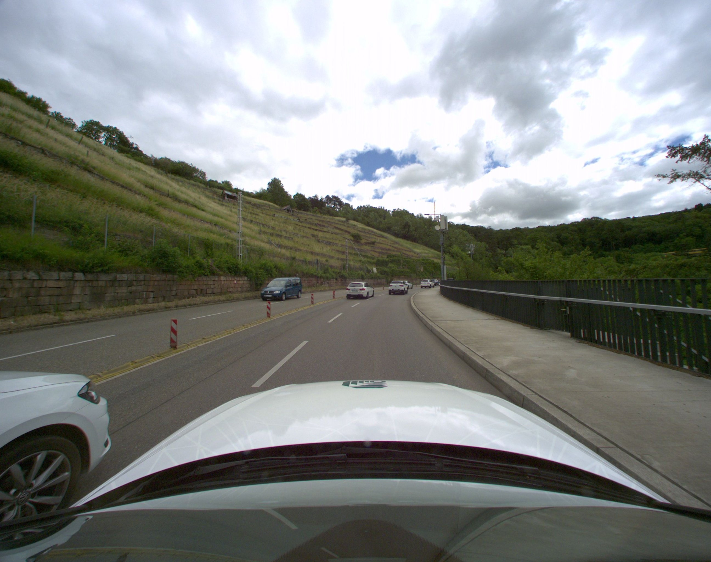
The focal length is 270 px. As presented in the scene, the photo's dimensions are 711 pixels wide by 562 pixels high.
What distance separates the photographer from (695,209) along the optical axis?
9.51m

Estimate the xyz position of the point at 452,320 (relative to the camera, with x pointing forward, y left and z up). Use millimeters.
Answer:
(9049, -3139, -1374)

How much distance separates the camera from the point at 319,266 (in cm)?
4064

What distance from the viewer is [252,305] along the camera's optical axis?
16.7 m

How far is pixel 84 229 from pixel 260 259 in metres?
14.7

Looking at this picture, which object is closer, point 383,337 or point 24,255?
point 383,337

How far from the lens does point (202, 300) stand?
53.9ft

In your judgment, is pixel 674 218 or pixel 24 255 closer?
pixel 24 255

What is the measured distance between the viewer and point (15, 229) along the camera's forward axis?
9.84m

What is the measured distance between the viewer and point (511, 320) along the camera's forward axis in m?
8.46

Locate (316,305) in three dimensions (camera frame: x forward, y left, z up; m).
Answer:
(16.91, 2.82, -1.63)

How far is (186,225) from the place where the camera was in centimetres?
2598

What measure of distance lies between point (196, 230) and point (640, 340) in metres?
30.8

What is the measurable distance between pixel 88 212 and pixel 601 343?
20.6 meters

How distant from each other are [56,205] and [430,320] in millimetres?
16985

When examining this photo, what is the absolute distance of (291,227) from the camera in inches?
2825

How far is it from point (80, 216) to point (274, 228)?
4980 centimetres

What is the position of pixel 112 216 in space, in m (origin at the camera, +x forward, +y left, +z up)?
(14.26, 13.31, 3.33)

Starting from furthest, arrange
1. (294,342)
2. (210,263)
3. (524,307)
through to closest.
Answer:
(210,263), (524,307), (294,342)

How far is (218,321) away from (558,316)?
11.2 metres

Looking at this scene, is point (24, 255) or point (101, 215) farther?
point (101, 215)

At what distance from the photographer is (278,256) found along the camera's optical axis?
113ft

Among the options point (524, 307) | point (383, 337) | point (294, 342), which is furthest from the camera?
point (524, 307)
